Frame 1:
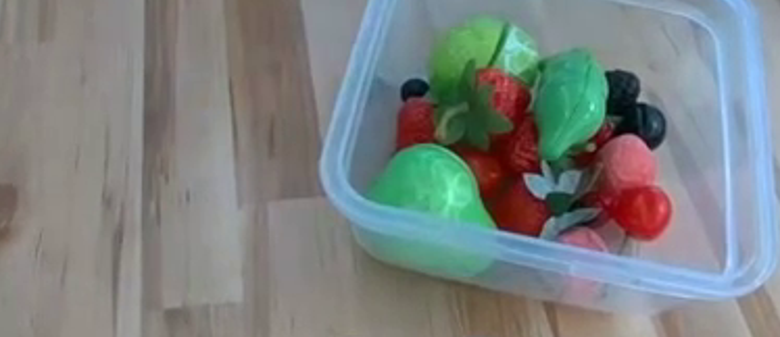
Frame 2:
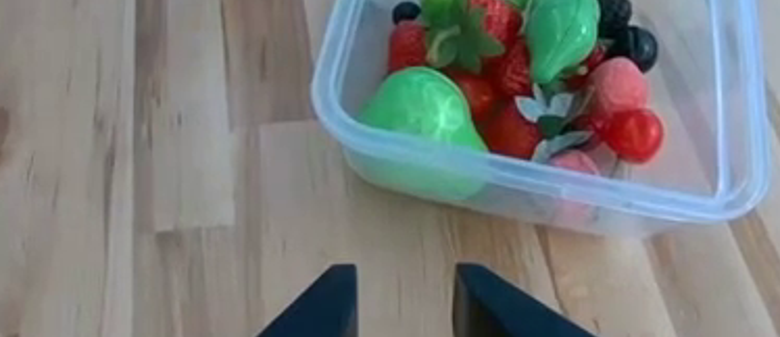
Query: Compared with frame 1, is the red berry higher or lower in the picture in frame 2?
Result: higher
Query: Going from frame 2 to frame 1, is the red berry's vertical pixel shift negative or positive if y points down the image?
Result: positive
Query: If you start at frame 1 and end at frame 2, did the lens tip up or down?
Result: down
